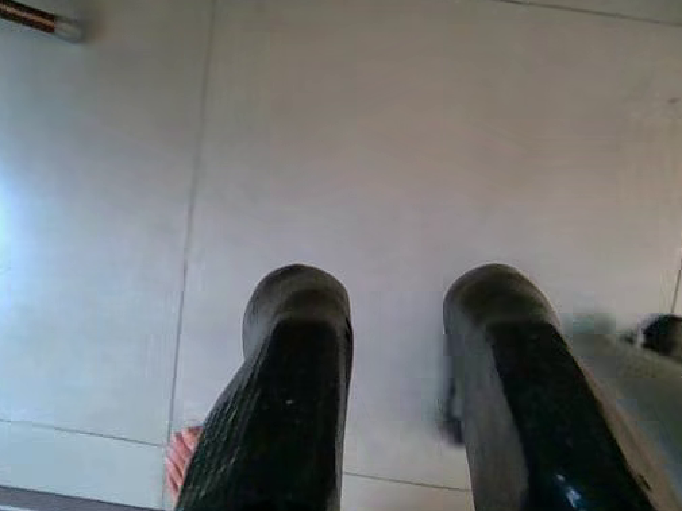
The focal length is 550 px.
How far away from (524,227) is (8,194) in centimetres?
65.7

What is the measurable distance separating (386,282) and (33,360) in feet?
1.610

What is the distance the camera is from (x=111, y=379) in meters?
0.740

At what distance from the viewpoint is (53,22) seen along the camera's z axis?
27.20 inches

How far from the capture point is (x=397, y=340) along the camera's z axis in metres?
0.675

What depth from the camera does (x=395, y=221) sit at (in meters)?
0.668

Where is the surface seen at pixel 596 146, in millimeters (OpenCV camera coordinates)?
(293, -126, 624)

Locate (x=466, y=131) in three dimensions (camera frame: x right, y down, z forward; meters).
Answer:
(0.147, -0.145, 0.643)

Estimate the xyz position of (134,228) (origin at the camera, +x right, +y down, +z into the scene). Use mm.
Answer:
(-264, -34, 716)

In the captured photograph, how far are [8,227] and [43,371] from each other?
0.198 metres

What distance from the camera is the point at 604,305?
2.101 ft

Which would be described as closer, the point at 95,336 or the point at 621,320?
the point at 621,320

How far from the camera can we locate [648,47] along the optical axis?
24.06 inches

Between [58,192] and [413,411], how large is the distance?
53.6 centimetres

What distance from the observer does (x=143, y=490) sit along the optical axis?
0.748 meters

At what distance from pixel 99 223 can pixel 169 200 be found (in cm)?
10.0

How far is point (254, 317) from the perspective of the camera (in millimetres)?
96

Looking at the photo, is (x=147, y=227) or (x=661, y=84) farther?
(x=147, y=227)

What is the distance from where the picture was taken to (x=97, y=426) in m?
0.749

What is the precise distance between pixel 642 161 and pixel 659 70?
0.334 feet
